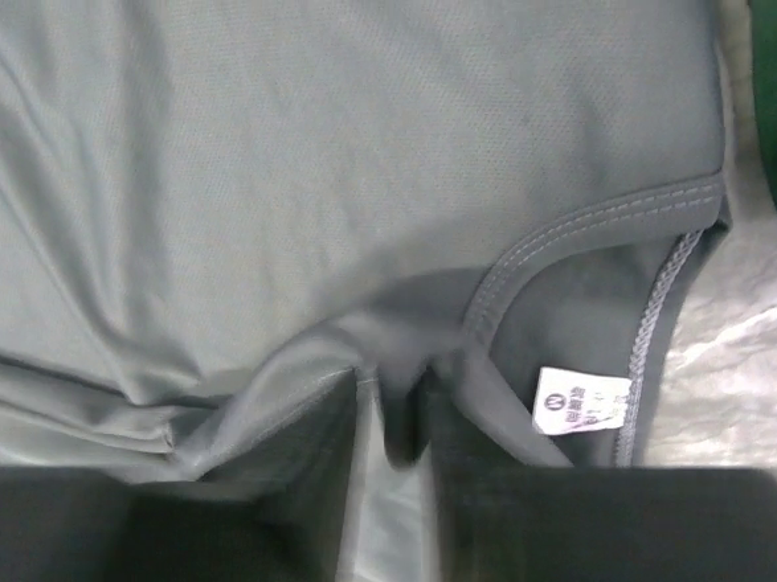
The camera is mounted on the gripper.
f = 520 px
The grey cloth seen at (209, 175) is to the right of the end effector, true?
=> no
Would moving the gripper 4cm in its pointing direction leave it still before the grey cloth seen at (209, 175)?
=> yes
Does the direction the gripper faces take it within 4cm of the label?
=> no
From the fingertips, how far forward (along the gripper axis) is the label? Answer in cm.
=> 1.5
